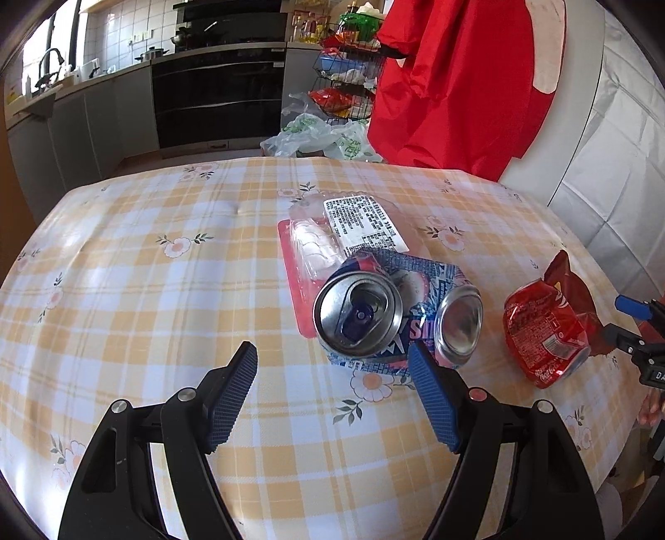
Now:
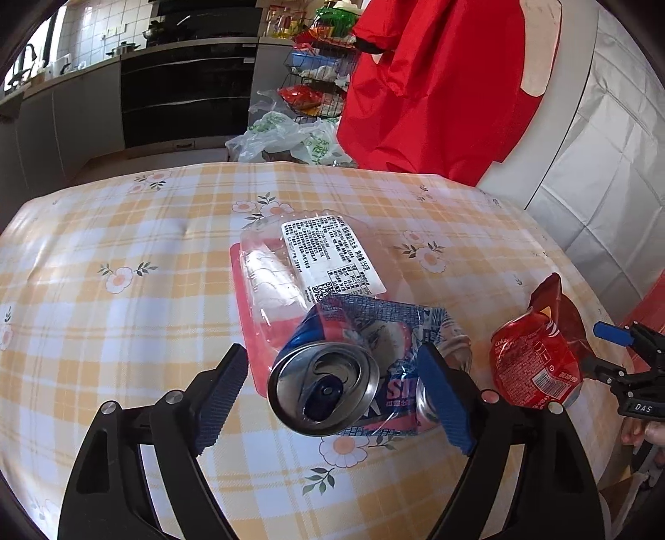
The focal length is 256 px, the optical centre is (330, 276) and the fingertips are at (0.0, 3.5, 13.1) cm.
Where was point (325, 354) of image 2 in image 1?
[360, 284]
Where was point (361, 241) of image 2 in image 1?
[389, 215]
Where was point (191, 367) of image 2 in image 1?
[244, 313]
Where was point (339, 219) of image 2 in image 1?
[371, 198]
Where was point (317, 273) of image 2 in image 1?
[353, 237]
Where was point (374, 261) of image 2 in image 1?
[399, 230]
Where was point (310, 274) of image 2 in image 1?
[347, 238]
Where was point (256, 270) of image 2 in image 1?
[303, 234]
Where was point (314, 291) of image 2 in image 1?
[351, 250]
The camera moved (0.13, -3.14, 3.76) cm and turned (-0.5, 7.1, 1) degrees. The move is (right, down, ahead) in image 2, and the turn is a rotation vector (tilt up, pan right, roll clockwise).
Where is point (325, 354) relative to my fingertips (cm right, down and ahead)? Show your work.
In image 1: (360, 284)
Lens distortion: small
Corrected for the turn = (360, 284) rotated by (0.5, -7.1, -1) degrees = (328, 281)
Shift in y = 281 - 354 = -73 px
Pixels from centre = 281 - 276 = 5 px
Depth = (focal length × move down - pixels from centre × move ahead) / shift = (256 × (-3.14) - 5 × 3.76) / (-73) = (-803.84 - 18.8) / (-73) = -822.64 / (-73) = 11.3 cm
Right of the camera ≈ -0.2 cm
Down from the camera ≈ 3.6 cm
Offset = (right, down, depth) - fingertips = (-0.2, 3.6, 11.3) - (0.0, 3.5, 13.1) = (-0.2, 0.1, -1.8) cm
Between the fingers? yes
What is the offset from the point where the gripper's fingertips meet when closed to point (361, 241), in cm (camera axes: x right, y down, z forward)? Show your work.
In image 1: (389, 215)
Lens distortion: too large to triangulate
Estimated depth ≈ 18.5 cm
Right of the camera = (x - centre x) × depth / focal length = (361 - 330) × 18.5 / 256 = 2.2 cm
Down from the camera = (y - centre y) × depth / focal length = (241 - 276) × 18.5 / 256 = -2.5 cm
Offset = (right, down, depth) - fingertips = (2.2, -2.5, 18.5) - (0.0, 3.5, 13.1) = (2.2, -6.0, 5.4) cm
Between the fingers? no
